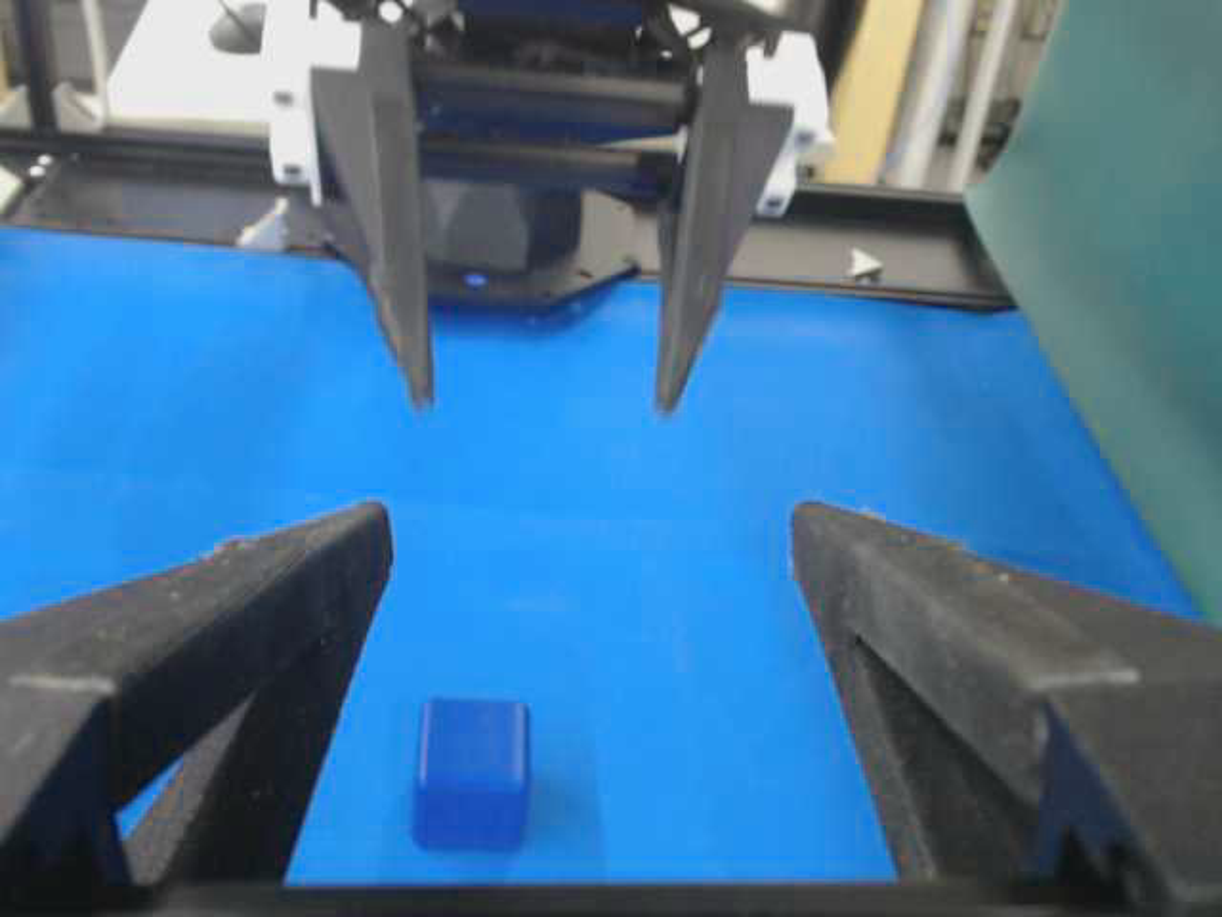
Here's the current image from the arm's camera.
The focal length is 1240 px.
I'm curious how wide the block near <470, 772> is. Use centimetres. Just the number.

3.8

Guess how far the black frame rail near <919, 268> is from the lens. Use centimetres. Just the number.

88.1

